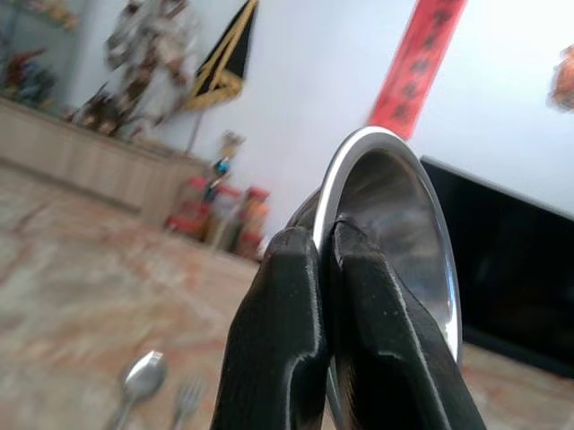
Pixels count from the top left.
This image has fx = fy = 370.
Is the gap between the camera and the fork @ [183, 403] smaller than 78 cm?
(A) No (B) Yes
(B)
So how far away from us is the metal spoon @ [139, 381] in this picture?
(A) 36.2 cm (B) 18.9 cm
(A)
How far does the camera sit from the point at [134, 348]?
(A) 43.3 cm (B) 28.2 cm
(A)
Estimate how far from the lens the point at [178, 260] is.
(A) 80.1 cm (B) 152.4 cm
(A)
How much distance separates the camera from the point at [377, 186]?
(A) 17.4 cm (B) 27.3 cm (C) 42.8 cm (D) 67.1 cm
(A)
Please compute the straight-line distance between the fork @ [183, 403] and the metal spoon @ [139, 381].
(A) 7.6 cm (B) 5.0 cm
(B)
